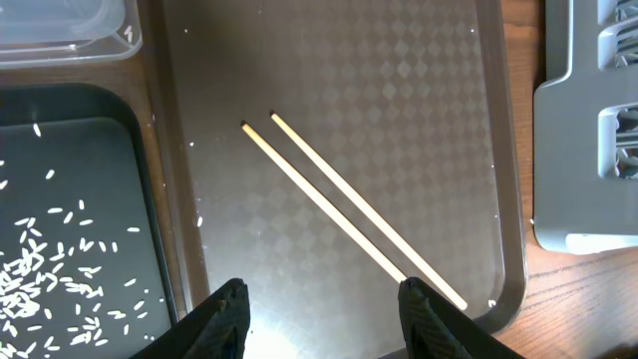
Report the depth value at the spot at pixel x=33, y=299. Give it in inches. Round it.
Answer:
I'd say 7in.
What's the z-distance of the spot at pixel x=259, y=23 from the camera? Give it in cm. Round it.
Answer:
It's roughly 23cm from the lens.
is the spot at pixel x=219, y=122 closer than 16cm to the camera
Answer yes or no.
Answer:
No
